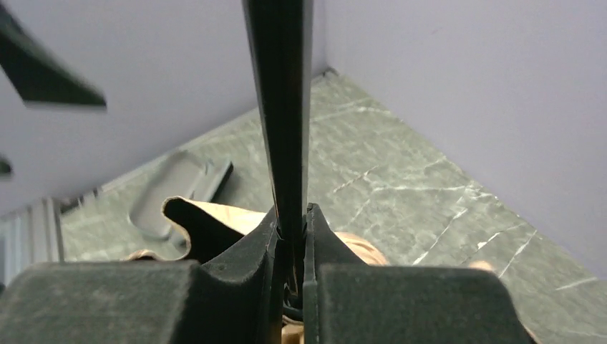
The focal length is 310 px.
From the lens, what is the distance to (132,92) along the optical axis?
61.0cm

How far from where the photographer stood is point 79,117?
58.2 centimetres

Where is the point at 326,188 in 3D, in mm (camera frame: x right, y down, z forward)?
(34, 34, 598)

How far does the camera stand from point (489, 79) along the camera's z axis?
0.43 m

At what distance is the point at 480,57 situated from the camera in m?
0.43

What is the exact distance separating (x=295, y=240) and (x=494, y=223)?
20.77 inches

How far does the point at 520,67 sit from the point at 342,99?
402 millimetres

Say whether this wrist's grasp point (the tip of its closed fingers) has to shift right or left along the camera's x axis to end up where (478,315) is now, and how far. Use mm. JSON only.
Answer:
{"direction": "right", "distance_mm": 23}

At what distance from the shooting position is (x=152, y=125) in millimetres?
679

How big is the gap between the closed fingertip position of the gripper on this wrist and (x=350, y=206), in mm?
429

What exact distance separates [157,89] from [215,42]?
0.15m

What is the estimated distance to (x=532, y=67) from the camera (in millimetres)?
377

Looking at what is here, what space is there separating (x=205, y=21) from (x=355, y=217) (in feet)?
1.56

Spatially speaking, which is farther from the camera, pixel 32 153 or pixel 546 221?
pixel 32 153

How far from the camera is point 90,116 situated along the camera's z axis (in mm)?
593

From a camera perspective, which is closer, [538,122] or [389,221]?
[538,122]

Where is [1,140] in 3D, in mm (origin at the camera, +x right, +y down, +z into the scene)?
(-534, -51, 534)

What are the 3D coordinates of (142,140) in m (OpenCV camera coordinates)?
(-0.371, -0.066, 0.688)

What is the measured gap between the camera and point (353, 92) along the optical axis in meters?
0.75

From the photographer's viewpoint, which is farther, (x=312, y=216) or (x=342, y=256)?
(x=312, y=216)

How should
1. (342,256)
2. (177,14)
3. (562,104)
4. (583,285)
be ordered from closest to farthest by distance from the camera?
(342,256)
(562,104)
(583,285)
(177,14)

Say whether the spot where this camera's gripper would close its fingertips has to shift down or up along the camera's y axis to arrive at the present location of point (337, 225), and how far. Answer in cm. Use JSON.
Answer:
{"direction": "down", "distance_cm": 7.8}

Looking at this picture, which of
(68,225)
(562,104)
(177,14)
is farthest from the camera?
(68,225)

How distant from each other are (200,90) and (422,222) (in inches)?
21.23

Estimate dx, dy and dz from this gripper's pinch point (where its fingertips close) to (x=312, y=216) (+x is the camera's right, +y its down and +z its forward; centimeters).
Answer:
(0.7, -0.1, -3.0)

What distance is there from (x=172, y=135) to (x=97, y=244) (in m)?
0.27

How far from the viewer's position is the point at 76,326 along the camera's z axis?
0.03 metres
